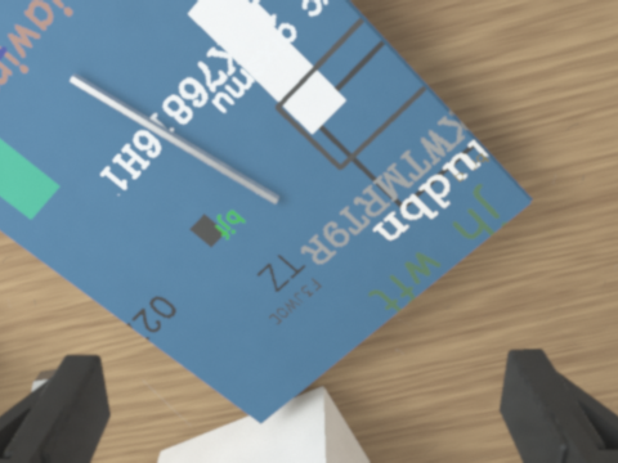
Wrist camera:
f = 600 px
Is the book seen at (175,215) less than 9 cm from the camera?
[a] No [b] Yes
a
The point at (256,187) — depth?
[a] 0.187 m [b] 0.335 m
a
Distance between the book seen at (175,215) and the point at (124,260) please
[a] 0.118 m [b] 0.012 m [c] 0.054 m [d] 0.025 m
d
